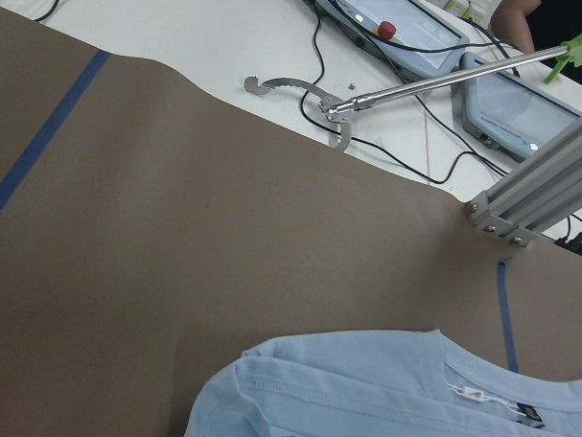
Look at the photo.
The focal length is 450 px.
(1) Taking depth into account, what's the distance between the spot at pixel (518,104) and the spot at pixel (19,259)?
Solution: about 90.8 centimetres
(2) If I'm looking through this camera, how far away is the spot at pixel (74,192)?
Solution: about 30.5 centimetres
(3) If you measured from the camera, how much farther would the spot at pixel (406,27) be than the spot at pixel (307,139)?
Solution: about 39.6 centimetres
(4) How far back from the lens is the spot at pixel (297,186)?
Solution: about 40.1 centimetres
